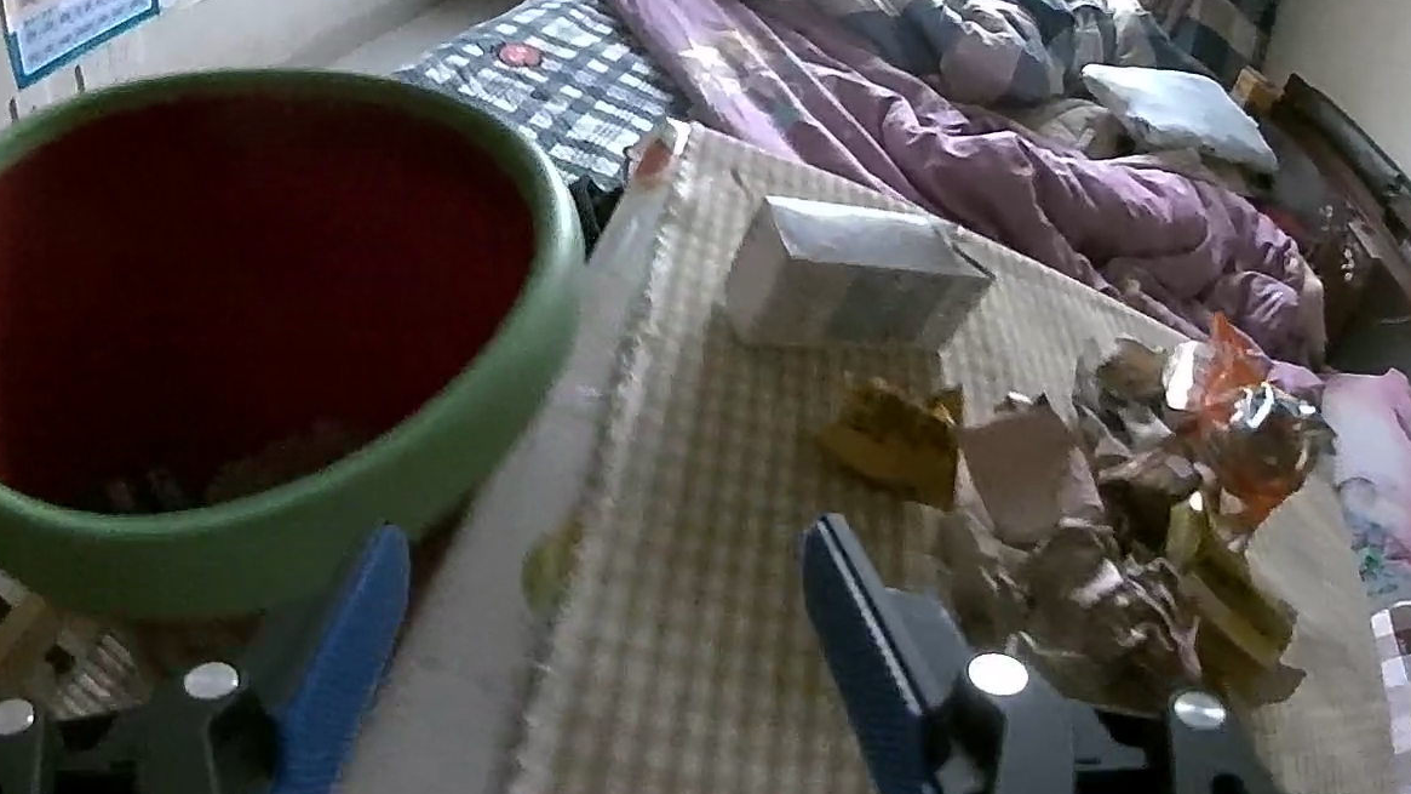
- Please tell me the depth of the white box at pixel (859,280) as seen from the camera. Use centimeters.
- 26.8 centimeters
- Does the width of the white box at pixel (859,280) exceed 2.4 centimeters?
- yep
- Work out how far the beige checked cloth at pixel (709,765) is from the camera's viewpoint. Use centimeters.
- 17.7 centimeters
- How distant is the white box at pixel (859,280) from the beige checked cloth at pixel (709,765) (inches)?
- 7.0 inches
